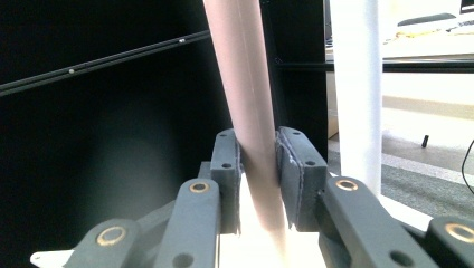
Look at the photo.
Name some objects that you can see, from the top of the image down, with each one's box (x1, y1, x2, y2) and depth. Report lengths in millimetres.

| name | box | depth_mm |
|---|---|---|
| white pole | [331, 0, 382, 197] | 98 |
| black panel | [0, 0, 208, 85] | 970 |
| black panel | [260, 0, 328, 160] | 1272 |
| black panel | [0, 39, 231, 267] | 1142 |

